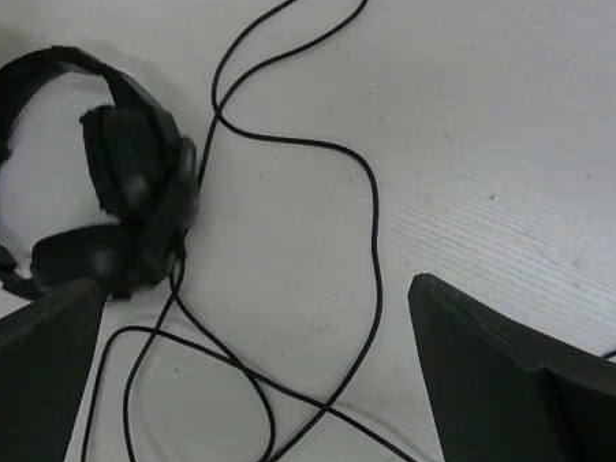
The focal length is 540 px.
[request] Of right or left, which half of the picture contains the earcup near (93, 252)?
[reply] Left.
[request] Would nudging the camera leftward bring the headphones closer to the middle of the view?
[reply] Yes.
